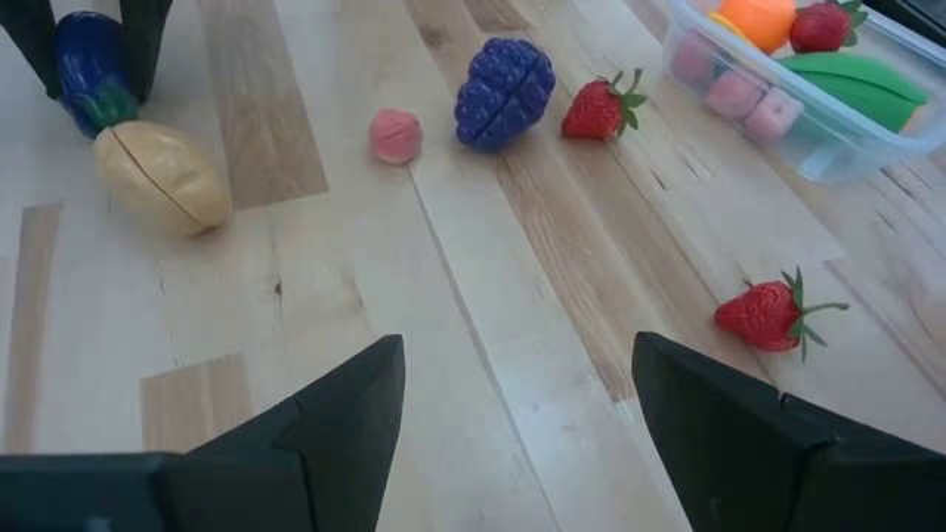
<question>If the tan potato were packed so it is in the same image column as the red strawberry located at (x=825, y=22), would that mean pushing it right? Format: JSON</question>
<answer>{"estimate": "yes"}</answer>
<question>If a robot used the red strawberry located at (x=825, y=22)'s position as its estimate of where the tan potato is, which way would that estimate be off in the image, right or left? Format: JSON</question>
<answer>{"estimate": "right"}</answer>
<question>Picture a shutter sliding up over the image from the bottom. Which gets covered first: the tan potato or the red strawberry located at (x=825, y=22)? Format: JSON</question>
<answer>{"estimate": "the tan potato"}</answer>
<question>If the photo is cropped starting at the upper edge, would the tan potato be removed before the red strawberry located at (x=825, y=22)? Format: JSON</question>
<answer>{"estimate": "no"}</answer>
